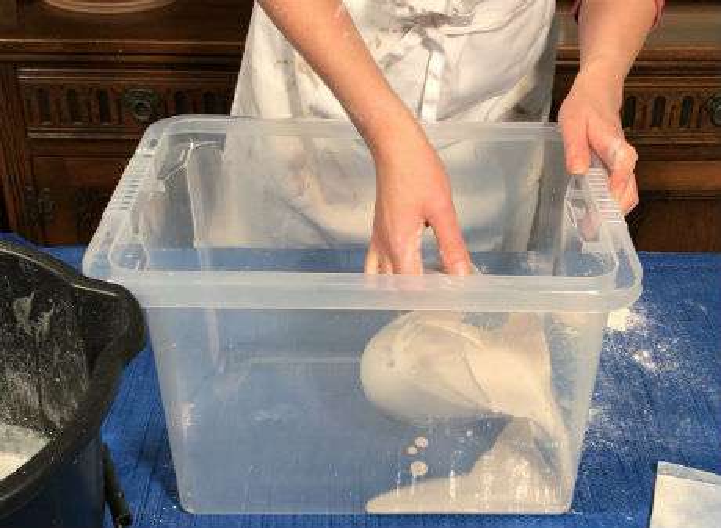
- How much distance separates the camera from the cabinet drawer at x=116, y=99? (in meters)
- about 1.86 metres
- depth from camera for the clear plastic container
(in meters)
- about 1.03 metres
- In three-dimensional space, how far apart are the clear plastic container at x=365, y=342 and the cabinet drawer at x=116, y=99? (in meters)
- about 0.95 metres
